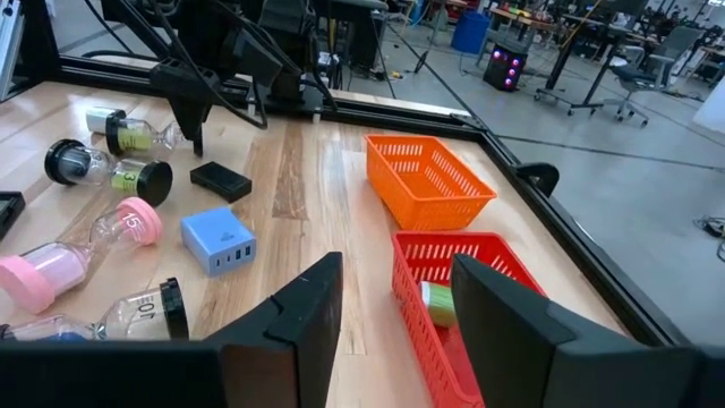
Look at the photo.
estimated depth of the spot at (610, 154): 3.66 m
nearer the camera, the spot at (508, 42) or the spot at (352, 138): The spot at (352, 138)
the spot at (612, 82) depth estimate: 5.48 m
lens-to-spot at (323, 274) distance: 0.09 m
depth to the spot at (691, 53): 4.83 m
the spot at (305, 85) distance from viewpoint: 0.66 m
distance between the spot at (305, 85) and the spot at (610, 154): 3.97 m
